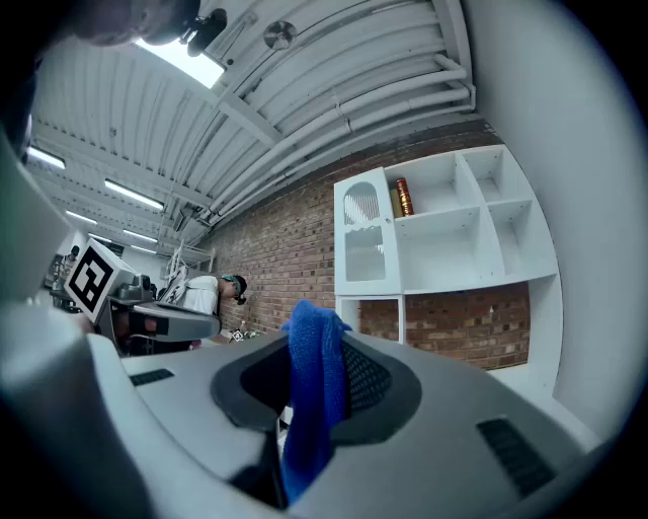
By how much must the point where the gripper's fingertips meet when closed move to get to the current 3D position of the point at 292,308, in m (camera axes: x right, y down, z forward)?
(-0.247, 0.386, 1.142)

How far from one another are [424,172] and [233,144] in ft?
6.66

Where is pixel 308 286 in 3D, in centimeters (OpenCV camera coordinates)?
(-11.1, 23.6, 121.2)

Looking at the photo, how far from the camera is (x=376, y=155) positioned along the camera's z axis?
1145 millimetres

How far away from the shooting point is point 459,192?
0.64 metres

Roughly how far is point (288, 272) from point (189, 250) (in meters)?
2.39

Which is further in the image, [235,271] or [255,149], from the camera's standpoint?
[235,271]

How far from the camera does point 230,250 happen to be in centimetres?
220.8

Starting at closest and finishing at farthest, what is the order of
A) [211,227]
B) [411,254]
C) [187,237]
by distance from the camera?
[411,254]
[211,227]
[187,237]

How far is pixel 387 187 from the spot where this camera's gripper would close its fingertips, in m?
0.78

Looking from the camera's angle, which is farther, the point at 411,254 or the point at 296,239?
the point at 296,239

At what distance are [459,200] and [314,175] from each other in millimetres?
1318

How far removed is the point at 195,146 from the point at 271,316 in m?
2.28

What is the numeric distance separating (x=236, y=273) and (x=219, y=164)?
61.50 inches

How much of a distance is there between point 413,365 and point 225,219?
338.5cm

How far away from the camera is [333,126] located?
1178mm

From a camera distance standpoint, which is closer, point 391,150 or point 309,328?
point 309,328

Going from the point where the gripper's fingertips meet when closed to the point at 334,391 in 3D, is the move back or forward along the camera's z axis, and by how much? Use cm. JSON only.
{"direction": "back", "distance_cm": 3.0}

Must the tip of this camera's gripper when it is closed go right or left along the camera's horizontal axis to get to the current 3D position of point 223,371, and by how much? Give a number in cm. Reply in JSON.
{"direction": "left", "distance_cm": 3.1}

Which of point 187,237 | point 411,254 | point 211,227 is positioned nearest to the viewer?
point 411,254

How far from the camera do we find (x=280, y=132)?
139.6 cm

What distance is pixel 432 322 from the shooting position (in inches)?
27.38

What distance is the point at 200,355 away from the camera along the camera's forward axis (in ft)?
0.17

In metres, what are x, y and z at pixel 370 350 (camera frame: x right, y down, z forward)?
(0.026, 0.050, 0.073)

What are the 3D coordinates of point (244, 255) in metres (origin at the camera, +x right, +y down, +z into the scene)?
(-1.023, -0.013, 1.894)

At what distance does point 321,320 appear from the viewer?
0.312ft

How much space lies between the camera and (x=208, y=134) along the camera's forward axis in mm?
1240
